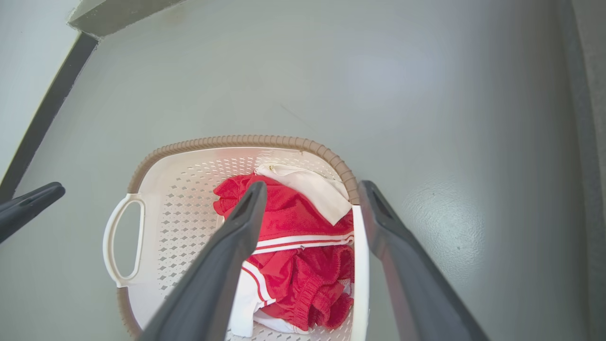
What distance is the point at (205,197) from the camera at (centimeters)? 35.2 centimeters
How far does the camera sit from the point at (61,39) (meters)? 0.591 meters
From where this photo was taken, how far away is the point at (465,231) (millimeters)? 254 millimeters
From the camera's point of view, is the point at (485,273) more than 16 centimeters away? Yes
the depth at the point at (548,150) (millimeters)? 233 millimeters
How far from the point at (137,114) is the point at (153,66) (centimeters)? 13.1 centimeters
